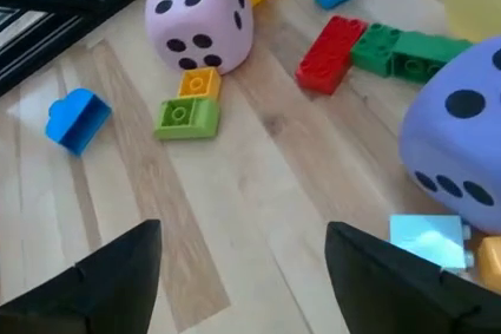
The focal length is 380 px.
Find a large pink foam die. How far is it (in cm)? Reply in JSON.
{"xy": [198, 10], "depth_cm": 30.9}
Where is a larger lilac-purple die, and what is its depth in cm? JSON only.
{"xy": [494, 133], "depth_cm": 17.9}
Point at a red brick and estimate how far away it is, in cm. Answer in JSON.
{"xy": [329, 52], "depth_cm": 31.1}
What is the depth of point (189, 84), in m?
0.367
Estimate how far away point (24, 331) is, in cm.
4.2
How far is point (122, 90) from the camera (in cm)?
42.9
